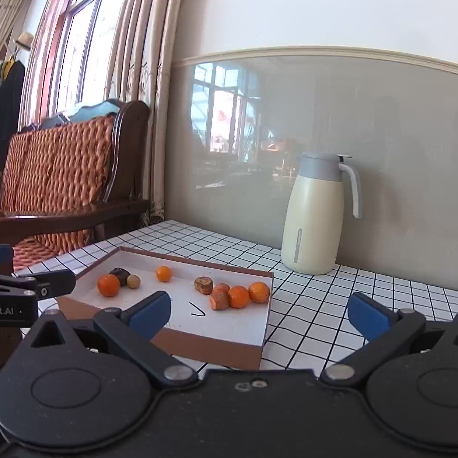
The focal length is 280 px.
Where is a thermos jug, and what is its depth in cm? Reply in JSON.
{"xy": [313, 214], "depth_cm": 58.3}
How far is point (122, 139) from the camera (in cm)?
76.7
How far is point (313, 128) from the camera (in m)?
0.681
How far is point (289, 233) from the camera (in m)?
0.625
